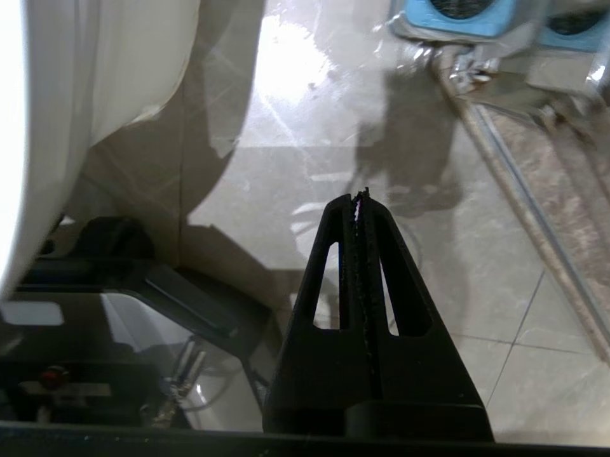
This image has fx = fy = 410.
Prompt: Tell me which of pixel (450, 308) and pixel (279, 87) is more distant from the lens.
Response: pixel (450, 308)

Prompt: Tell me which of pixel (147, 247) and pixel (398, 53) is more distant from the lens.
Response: pixel (147, 247)

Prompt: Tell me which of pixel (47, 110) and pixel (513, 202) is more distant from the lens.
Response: pixel (513, 202)

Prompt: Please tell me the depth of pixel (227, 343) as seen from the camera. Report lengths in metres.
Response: 0.465

